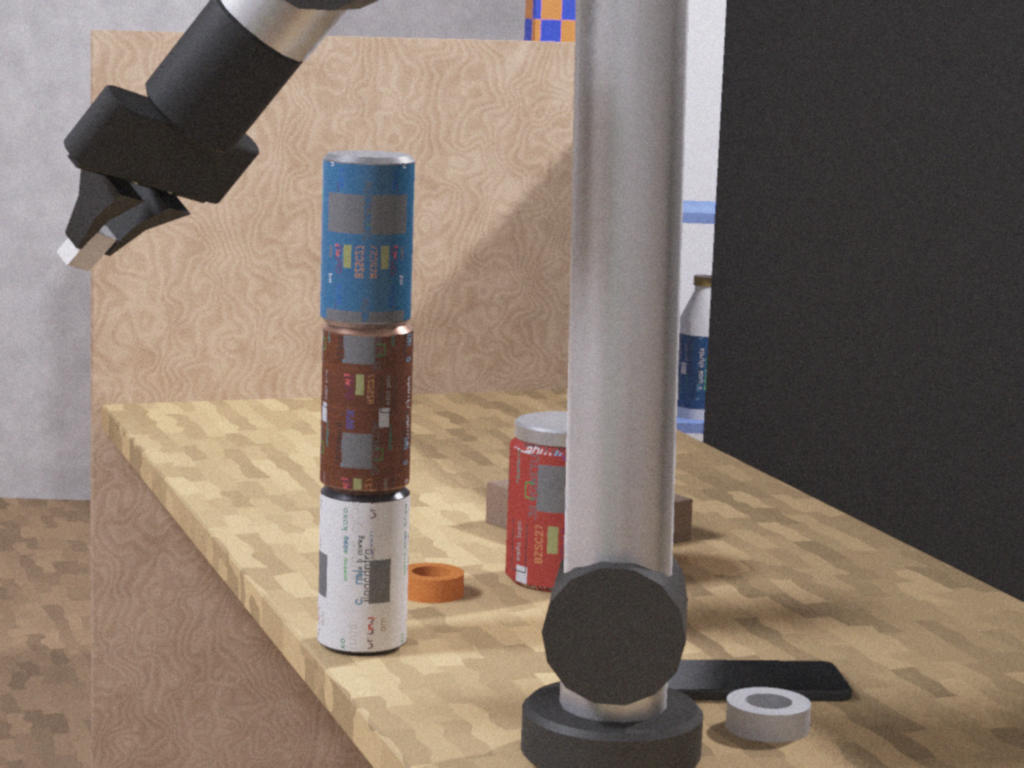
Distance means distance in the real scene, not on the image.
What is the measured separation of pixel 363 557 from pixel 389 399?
11.8 centimetres

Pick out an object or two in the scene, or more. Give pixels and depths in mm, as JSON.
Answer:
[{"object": "block", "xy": [88, 250], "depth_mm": 1354}, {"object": "phone", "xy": [762, 675], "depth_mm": 1538}]

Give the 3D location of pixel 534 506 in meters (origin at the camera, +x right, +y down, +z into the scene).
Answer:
(0.018, 0.100, 1.744)

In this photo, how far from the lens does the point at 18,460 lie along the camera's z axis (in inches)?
191.24

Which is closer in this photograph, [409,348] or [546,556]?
[409,348]

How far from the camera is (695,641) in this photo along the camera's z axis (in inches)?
64.57

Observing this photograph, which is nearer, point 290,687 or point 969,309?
point 969,309

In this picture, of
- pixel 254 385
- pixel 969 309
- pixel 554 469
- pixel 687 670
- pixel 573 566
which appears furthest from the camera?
pixel 254 385

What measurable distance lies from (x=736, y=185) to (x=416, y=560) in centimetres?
95.0

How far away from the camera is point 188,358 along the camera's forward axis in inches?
97.27

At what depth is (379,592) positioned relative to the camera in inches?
61.59

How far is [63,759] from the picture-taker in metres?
3.280

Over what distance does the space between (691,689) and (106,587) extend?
45.36 inches

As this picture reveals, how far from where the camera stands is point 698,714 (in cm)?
137.4

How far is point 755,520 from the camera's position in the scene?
6.630 ft

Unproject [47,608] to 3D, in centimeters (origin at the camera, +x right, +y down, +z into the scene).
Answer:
(-87.7, 42.4, 404.6)

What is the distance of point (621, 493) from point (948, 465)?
942 mm

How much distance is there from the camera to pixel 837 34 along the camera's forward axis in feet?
7.799
